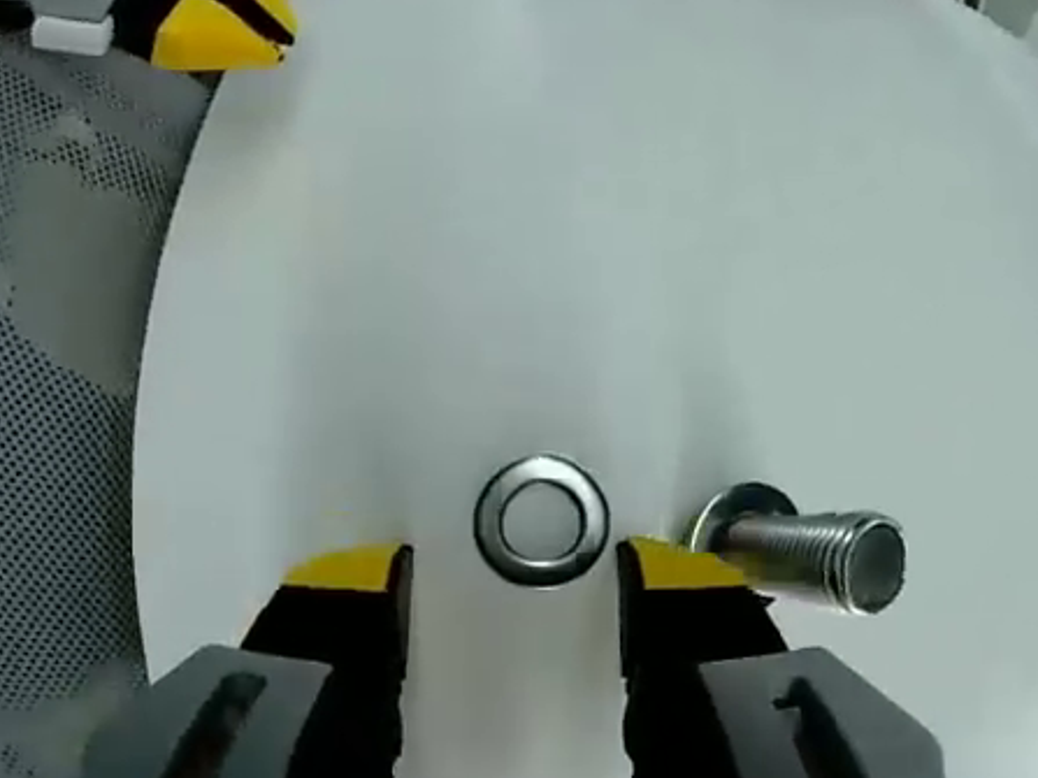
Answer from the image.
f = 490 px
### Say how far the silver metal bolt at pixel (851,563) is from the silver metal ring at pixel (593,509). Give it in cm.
7.6cm.

